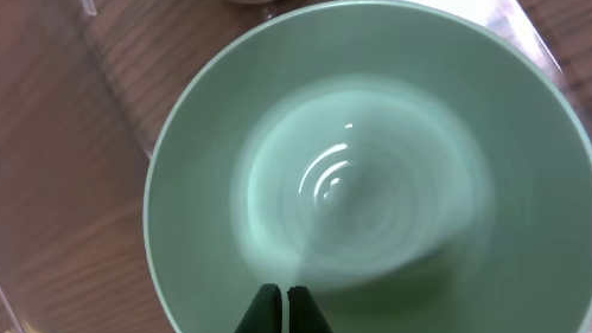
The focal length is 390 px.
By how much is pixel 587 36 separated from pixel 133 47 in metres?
0.18

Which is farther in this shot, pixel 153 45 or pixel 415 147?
pixel 153 45

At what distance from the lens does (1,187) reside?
0.665 ft

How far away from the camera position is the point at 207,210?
0.449 feet

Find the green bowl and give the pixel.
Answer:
[381,189]

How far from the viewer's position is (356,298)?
0.15 metres

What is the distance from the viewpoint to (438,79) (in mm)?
126

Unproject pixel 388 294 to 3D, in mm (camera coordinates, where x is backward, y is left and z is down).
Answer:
(-148, -35, 49)

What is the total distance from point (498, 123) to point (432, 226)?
0.04 metres

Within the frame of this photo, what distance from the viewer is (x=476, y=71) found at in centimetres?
11.3

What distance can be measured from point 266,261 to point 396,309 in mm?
53

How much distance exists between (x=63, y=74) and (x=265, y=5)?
108mm

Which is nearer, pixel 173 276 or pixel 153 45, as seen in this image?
pixel 173 276

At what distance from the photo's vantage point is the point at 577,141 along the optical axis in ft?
0.32

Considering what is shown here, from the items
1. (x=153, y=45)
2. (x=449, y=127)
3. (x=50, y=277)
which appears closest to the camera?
(x=449, y=127)

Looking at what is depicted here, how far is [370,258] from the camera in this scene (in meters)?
0.15

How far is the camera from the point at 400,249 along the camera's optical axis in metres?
0.15

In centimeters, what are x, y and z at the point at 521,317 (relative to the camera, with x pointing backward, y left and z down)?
(-11.2, -6.5, 4.4)
